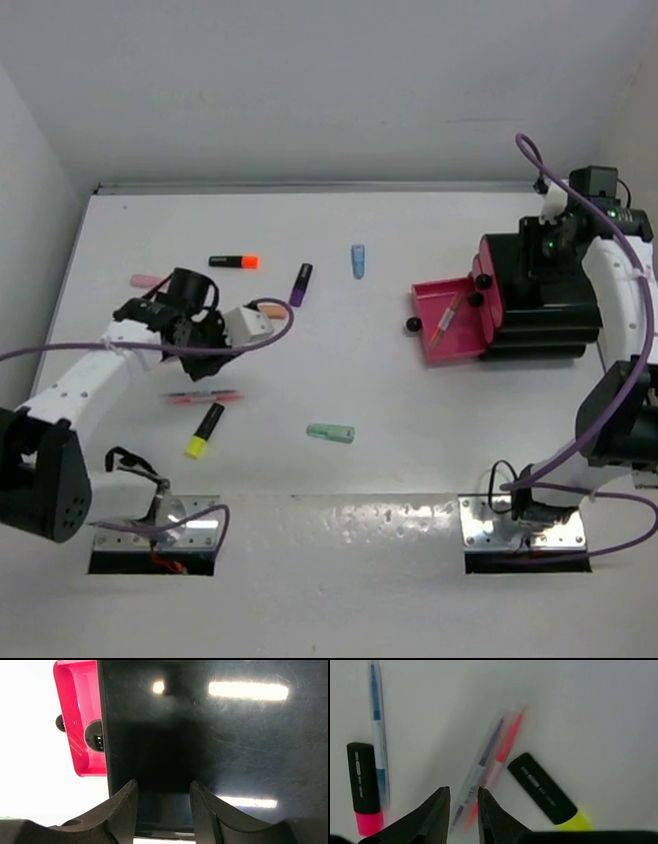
Query: What's the fingertip-to-target distance if the target is the yellow highlighter seen at [547, 798], in centimetres? Leave out the unit.
Result: 10.5
